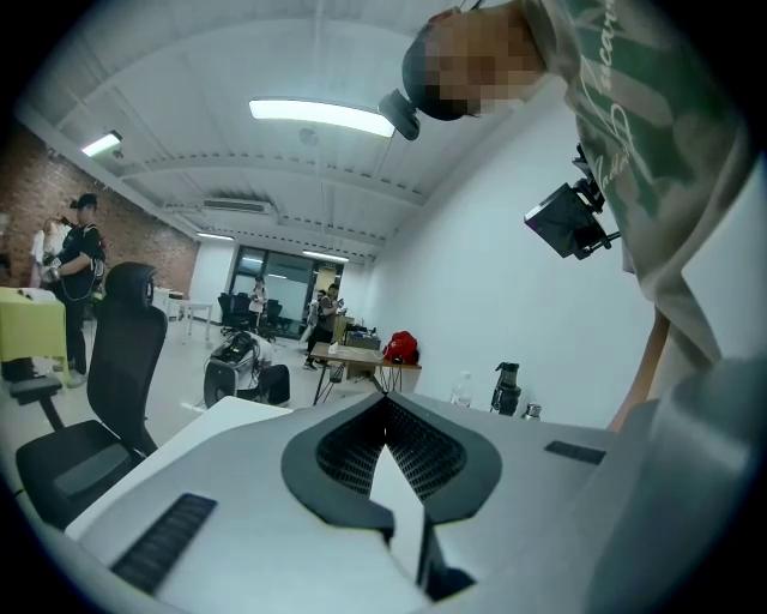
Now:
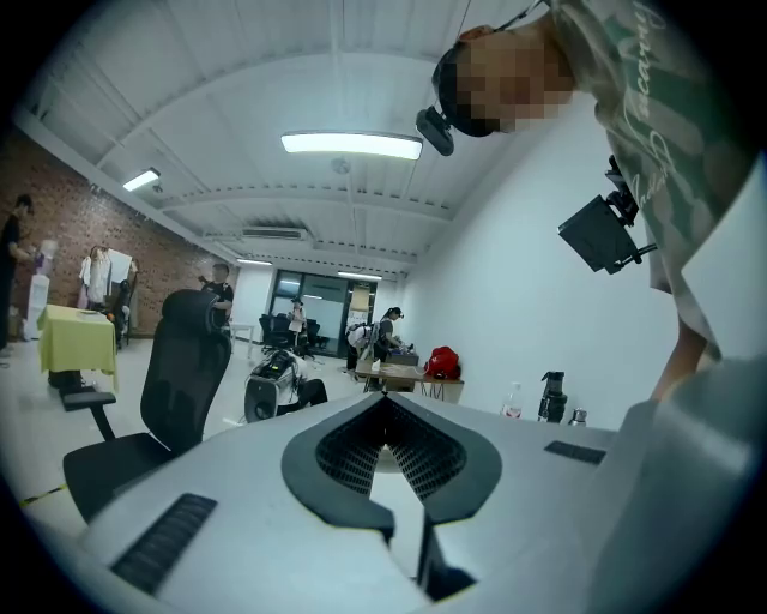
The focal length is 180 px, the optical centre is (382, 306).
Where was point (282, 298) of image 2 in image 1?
[243, 276]
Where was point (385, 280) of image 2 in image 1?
[352, 262]
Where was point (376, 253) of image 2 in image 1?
[344, 234]
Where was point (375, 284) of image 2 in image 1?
[342, 266]
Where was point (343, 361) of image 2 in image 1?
[304, 344]
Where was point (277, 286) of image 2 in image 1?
[238, 263]
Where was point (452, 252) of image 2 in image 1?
[419, 237]
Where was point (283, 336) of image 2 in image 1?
[243, 316]
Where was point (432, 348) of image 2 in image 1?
[392, 332]
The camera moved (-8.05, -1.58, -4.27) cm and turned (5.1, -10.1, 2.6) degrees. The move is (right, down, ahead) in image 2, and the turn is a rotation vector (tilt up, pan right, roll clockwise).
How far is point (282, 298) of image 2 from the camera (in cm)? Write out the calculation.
Same point in image 1: (243, 276)
Lens distortion: too large to triangulate
Depth ≈ 437.2 cm
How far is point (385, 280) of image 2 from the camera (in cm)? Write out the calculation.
Same point in image 1: (352, 262)
Lens distortion: small
Without the rotation = (352, 262) rotated by (-5.1, 10.1, -2.6) degrees = (383, 280)
Disparity in x = 383 − 385 = -2 px, too small to triangulate
Depth ≈ 461.1 cm
